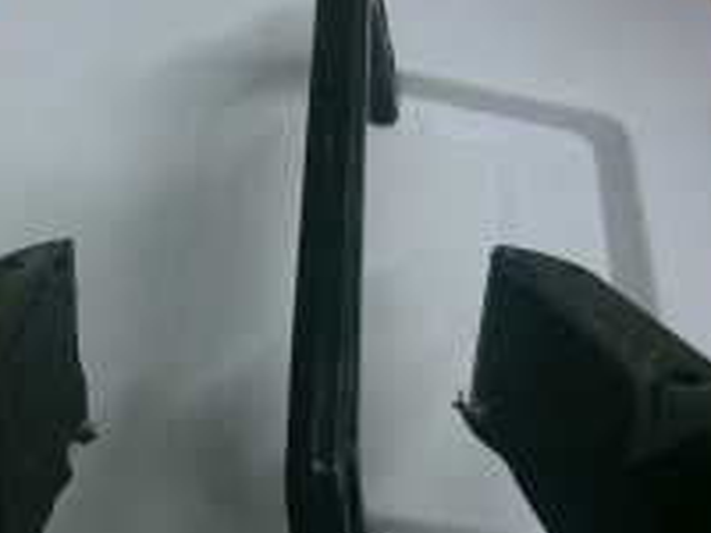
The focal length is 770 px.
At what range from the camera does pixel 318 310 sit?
0.090 meters

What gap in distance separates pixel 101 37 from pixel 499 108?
0.286 ft

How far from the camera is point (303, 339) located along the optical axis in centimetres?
8.9

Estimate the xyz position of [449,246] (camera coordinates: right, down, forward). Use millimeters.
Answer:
(17, -4, 155)

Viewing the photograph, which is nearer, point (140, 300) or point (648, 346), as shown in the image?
point (648, 346)

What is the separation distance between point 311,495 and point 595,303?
37 millimetres

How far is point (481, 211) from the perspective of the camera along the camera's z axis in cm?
16.2

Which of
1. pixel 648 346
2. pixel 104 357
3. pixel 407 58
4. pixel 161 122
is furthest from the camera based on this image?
pixel 407 58

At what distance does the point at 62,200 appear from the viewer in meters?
0.135

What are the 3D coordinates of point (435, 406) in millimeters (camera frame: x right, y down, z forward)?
(13, 24, 138)

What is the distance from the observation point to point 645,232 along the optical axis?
0.170 meters

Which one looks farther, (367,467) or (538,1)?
(538,1)

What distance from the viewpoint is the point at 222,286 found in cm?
13.7

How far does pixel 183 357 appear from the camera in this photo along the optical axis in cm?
12.8

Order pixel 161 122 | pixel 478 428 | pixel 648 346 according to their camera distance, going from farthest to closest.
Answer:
1. pixel 161 122
2. pixel 478 428
3. pixel 648 346

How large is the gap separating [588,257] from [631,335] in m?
0.090

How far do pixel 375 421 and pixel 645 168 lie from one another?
86 millimetres

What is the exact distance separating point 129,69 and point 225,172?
3.1 cm

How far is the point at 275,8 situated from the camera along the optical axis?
17.1 centimetres

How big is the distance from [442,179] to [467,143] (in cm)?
1.2

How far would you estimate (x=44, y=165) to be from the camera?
0.449 feet

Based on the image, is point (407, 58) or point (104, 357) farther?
point (407, 58)

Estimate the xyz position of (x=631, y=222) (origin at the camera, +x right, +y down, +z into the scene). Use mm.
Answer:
(55, -9, 172)
